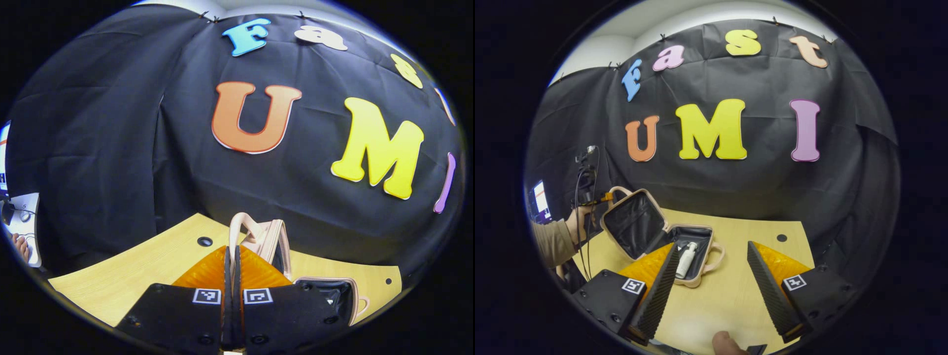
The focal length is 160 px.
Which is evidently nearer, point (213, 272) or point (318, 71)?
point (213, 272)

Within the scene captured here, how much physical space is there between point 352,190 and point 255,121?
38.7 centimetres

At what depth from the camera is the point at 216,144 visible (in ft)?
1.739

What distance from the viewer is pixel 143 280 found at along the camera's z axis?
0.795 feet

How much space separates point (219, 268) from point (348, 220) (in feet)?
1.519

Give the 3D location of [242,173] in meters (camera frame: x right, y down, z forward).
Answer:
(0.021, -0.017, 0.501)

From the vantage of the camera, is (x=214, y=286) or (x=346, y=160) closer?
(x=214, y=286)

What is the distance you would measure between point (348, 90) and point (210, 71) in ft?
1.759

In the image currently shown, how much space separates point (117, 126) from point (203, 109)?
0.349m

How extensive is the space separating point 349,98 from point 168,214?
2.943ft

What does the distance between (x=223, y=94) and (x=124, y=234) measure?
812mm

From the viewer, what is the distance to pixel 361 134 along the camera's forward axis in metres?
0.329

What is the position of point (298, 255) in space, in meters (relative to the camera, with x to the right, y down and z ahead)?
(0.223, 0.314, 0.463)

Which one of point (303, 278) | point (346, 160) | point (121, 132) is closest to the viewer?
point (303, 278)

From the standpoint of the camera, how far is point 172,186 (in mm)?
633

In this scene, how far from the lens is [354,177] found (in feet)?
1.164

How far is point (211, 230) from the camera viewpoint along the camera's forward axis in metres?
0.535

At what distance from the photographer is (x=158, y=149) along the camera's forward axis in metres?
0.585

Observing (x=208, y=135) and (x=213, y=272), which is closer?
(x=213, y=272)

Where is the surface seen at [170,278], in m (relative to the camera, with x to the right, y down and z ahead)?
(-0.159, 0.279, 0.280)

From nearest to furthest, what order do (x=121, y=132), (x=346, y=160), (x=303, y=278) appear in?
1. (x=303, y=278)
2. (x=346, y=160)
3. (x=121, y=132)

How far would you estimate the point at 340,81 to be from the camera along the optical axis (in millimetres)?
323

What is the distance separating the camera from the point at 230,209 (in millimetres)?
547
